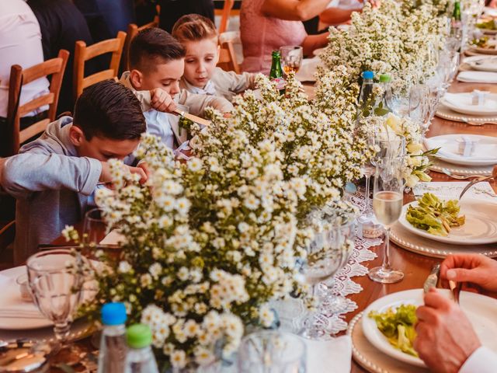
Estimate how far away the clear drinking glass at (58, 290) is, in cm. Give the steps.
Opposite edges: (52, 249), (65, 341)
Real span ≈ 15.3 cm
Span in pixels = sqrt((65 - 52)^2 + (341 - 249)^2) = 93 px
Focal length ≈ 680 px
Distance = focal length * real span / span in pixels = 680 * 15.3 / 93 = 111.9 cm
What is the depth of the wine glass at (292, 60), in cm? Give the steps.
Opposite edges: (288, 46), (288, 75)
Real span ≈ 13.4 cm
Span in pixels = 75 - 46 = 29 px
Distance = focal length * real span / span in pixels = 680 * 13.4 / 29 = 314.2 cm
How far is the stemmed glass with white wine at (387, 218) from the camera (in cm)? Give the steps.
Opposite edges: (385, 159), (385, 284)
Real span ≈ 28.0 cm
Span in pixels = 284 - 159 = 125 px
Distance = focal length * real span / span in pixels = 680 * 28.0 / 125 = 152.3 cm
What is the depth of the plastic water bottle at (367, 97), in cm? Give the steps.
Opposite edges: (367, 70), (365, 117)
Real span ≈ 15.9 cm
Span in pixels = sqrt((367 - 365)^2 + (117 - 70)^2) = 47 px
Distance = focal length * real span / span in pixels = 680 * 15.9 / 47 = 230.0 cm
